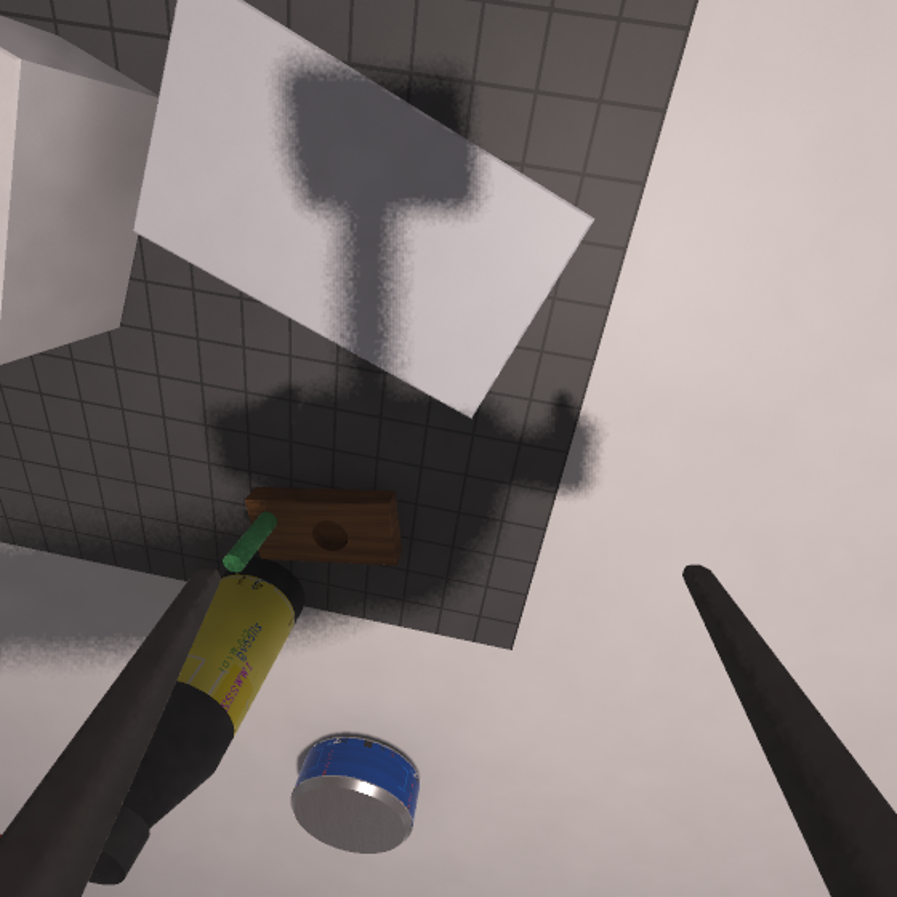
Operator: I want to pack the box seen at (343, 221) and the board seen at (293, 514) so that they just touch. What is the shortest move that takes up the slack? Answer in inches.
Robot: About 2.7 inches
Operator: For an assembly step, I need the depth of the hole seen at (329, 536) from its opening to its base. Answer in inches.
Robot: About 0.3 inches
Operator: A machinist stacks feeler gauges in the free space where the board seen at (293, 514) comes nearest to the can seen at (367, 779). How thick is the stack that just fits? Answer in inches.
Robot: About 6.3 inches
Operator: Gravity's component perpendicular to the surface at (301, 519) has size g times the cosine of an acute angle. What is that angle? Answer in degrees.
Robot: About 0 degrees
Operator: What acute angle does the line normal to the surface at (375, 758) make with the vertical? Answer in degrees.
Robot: About 90 degrees
